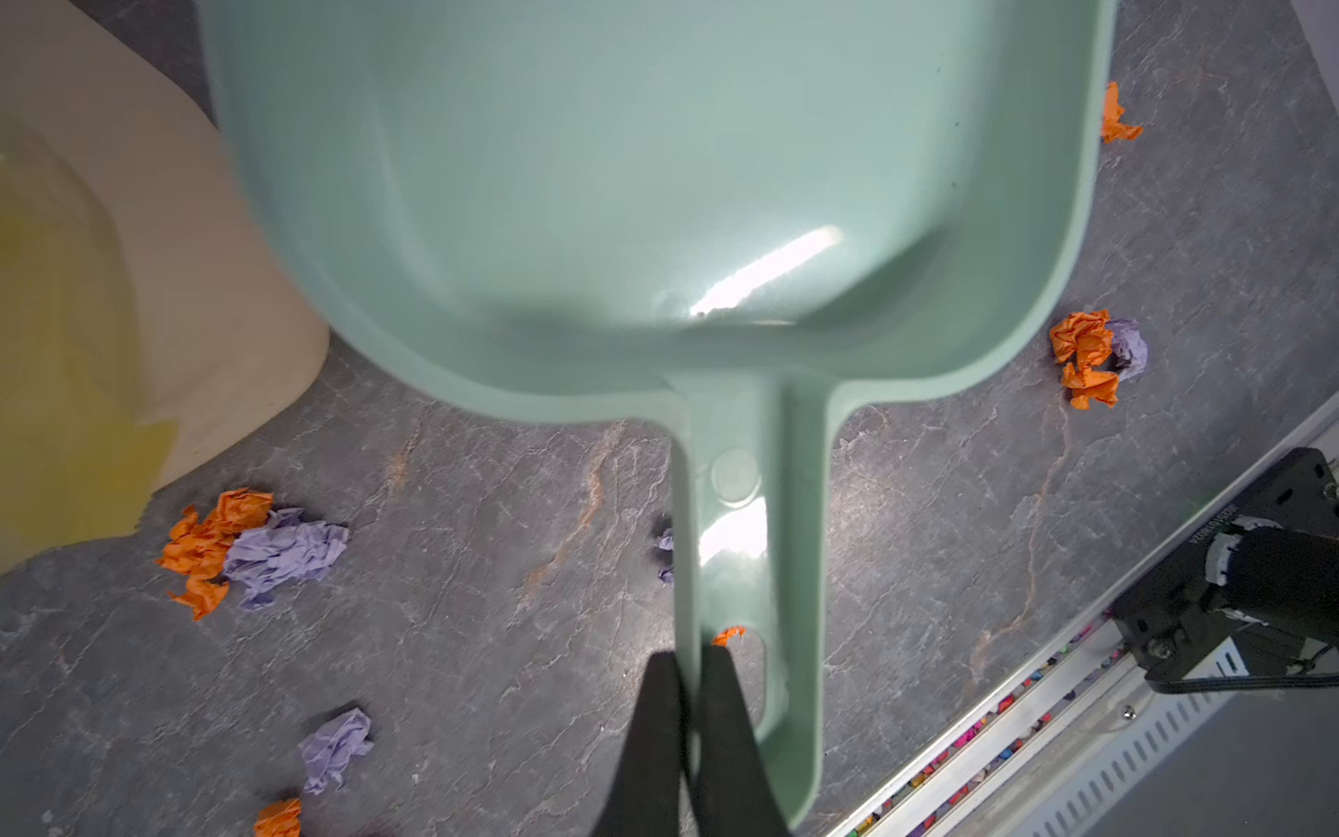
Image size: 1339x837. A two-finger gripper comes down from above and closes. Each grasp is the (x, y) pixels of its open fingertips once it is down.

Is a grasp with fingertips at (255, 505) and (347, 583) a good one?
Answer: Yes

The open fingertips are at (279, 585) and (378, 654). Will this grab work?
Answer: No

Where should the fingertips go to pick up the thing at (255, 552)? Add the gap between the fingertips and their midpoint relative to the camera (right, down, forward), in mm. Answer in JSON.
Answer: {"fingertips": [[251, 516], [335, 589]], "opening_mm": 57, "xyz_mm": [-212, 73, 260]}

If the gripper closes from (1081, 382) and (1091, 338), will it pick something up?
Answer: No

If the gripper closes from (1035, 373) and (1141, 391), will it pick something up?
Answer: Yes

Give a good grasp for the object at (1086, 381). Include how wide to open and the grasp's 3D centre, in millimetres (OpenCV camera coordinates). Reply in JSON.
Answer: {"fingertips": [[1091, 296], [1091, 423]], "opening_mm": 82, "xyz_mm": [285, -34, 325]}

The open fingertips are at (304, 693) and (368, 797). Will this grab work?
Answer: Yes

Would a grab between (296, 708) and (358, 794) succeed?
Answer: Yes

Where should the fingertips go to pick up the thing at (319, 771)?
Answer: [[298, 717], [379, 770]]

